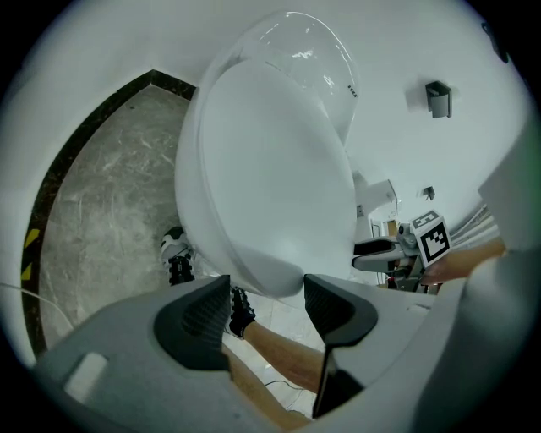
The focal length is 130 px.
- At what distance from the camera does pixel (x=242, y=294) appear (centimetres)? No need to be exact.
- It's 41cm away.
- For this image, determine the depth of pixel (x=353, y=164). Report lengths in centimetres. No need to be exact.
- Maybe 83cm.
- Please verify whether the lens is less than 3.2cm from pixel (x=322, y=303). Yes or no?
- no
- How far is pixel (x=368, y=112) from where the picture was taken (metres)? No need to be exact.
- It's 0.47m away.
